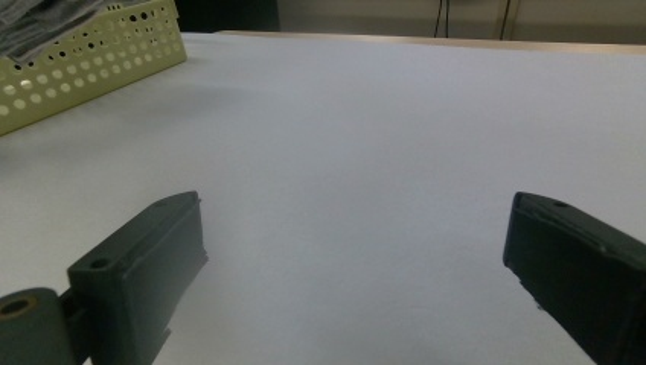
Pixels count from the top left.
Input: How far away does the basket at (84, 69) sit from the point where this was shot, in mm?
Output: 364 mm.
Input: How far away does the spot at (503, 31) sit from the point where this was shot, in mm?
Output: 1264 mm.
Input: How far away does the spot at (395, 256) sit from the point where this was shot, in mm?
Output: 160 mm.
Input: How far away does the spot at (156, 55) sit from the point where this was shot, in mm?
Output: 427 mm.
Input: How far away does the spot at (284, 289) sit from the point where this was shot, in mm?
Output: 153 mm.
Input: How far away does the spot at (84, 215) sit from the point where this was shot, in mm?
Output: 214 mm.
